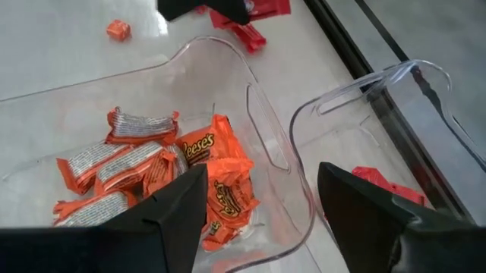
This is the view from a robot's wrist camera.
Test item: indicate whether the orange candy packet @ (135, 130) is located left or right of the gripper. left
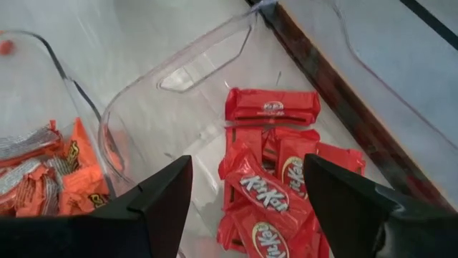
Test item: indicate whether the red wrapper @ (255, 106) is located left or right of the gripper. right
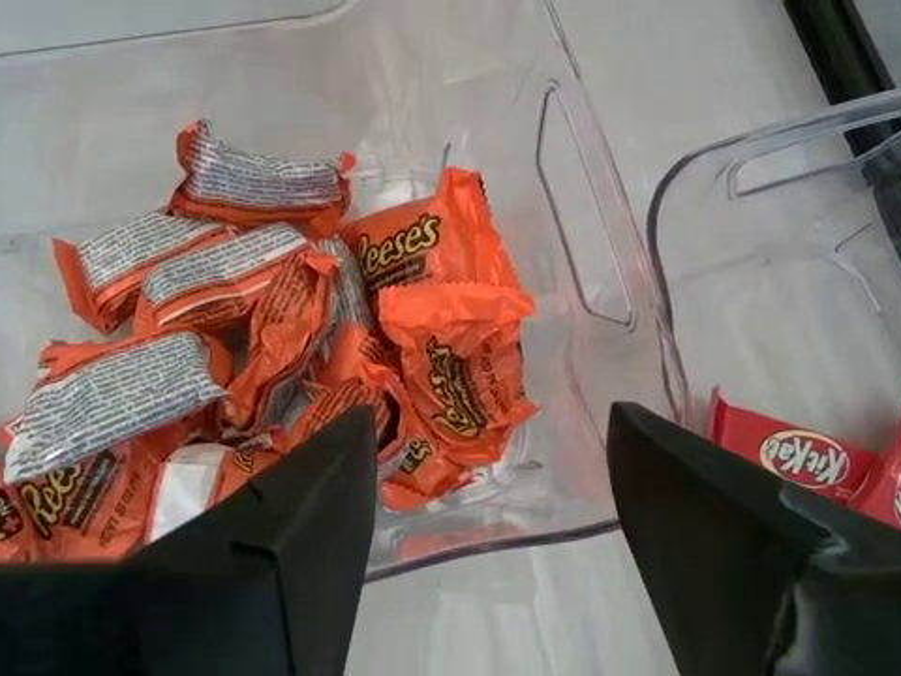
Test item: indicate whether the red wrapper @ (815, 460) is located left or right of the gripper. right
